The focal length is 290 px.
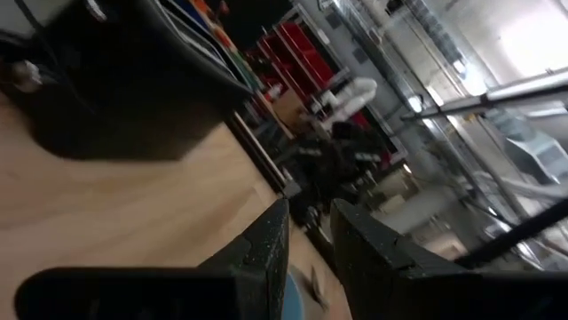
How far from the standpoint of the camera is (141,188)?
0.333m

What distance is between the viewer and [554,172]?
329.9cm

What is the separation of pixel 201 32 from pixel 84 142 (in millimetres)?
218

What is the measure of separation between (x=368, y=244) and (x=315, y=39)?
5101 millimetres

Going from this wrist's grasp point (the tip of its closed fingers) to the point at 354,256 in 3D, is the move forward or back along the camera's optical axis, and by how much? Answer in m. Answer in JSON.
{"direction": "back", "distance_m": 0.030}

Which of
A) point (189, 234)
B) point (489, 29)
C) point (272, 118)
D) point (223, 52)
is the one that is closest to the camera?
point (189, 234)

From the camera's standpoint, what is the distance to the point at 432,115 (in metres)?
4.252

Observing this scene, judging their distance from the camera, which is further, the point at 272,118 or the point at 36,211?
the point at 272,118

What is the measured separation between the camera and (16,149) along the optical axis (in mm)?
230

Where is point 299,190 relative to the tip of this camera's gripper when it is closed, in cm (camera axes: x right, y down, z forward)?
(2.7, 5.8, 69.1)

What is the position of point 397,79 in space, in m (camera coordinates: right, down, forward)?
(1.829, -1.370, 4.713)

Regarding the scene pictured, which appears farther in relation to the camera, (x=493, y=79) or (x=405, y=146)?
(x=405, y=146)

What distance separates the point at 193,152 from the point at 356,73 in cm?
476.9

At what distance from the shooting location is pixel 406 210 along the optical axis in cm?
511.2

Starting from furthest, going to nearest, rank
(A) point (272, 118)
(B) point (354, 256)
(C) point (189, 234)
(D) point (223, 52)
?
(A) point (272, 118) > (D) point (223, 52) > (C) point (189, 234) > (B) point (354, 256)

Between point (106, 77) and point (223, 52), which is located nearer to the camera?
point (106, 77)

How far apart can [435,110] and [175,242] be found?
4.562m

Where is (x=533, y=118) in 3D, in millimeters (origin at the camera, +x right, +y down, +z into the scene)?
(2872, -511, 3294)

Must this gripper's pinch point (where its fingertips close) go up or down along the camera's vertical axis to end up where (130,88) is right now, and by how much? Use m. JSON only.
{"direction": "up", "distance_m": 0.087}

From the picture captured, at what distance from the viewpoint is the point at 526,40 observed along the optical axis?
9.517 feet

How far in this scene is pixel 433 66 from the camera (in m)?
4.266

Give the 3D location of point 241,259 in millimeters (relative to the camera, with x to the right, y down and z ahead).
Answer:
(-9, 21, 62)

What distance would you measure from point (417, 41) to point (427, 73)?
49.7 centimetres

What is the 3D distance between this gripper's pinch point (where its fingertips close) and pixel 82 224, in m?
0.228

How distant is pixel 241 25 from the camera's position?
176.78 inches

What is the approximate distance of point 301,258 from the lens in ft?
2.107

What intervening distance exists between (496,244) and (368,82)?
2.188 metres
